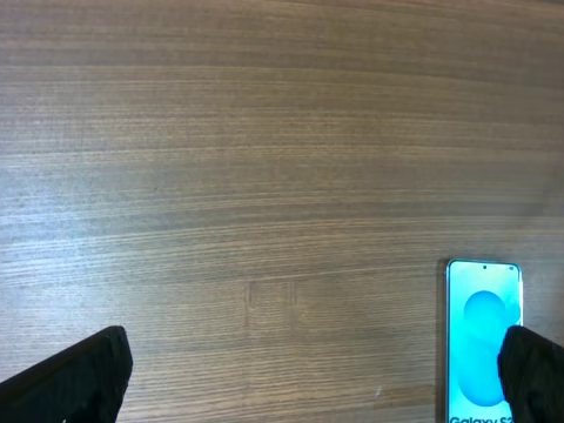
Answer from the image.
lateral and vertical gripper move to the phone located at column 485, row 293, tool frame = Right: 14.7 centimeters, down: 13.7 centimeters
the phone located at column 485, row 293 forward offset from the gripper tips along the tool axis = 19.7 centimeters
